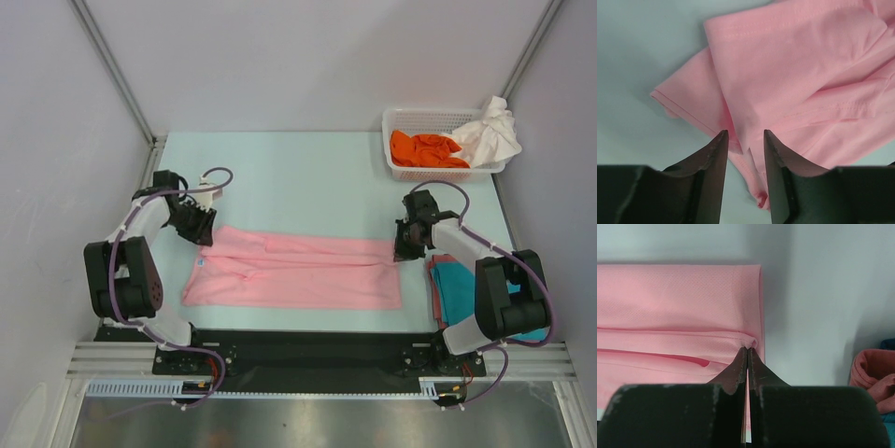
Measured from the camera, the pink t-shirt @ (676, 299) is 0.15 metres away.
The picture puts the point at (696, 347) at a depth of 0.17 metres.
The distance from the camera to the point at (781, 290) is 0.14 metres.
